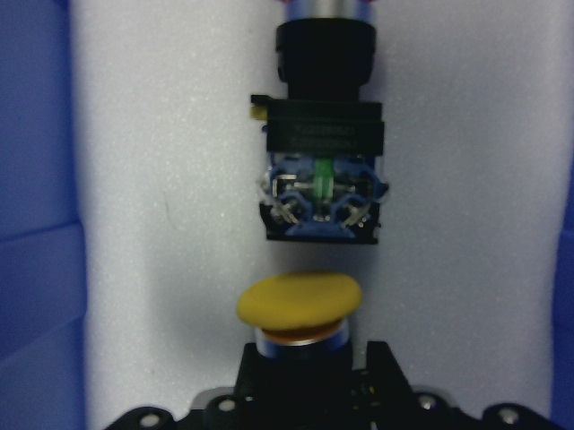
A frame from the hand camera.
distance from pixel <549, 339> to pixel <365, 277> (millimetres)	73
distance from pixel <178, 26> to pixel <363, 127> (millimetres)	77
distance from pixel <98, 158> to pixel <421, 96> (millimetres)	117
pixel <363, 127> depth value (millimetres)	116
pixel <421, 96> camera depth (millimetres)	146
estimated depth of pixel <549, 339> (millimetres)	154
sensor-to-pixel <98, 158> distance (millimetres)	148
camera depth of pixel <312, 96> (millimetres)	119
